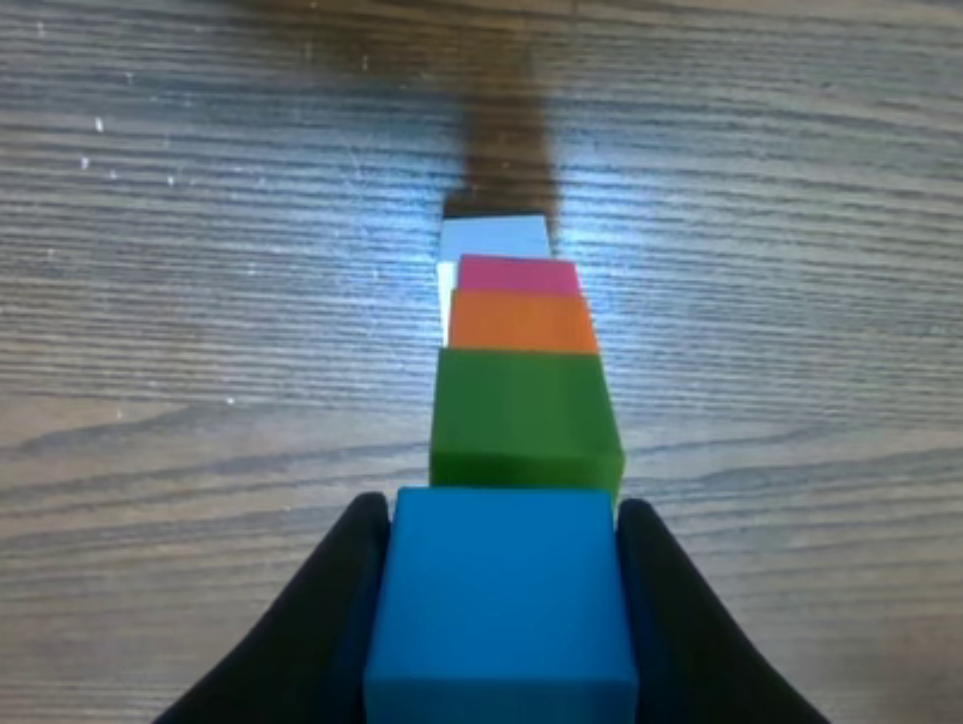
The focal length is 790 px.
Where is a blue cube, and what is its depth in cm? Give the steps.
Pixel: (504, 648)
Edge pixels: (379, 605), (624, 605)
Apparent size = 624 - 379 = 245 px
True size: about 2.5 cm
Depth = focal length * true size / apparent size = 790 * 2.5 / 245 = 8.1 cm
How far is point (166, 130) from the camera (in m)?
0.186
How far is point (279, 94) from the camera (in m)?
0.183
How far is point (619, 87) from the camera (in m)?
0.184
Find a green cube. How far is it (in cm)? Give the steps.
Pixel: (525, 427)
Edge pixels: (433, 415), (617, 427)
Apparent size = sqrt((617 - 433)^2 + (427 - 415)^2) = 184 px
True size: about 2.6 cm
Depth = focal length * true size / apparent size = 790 * 2.6 / 184 = 11.2 cm
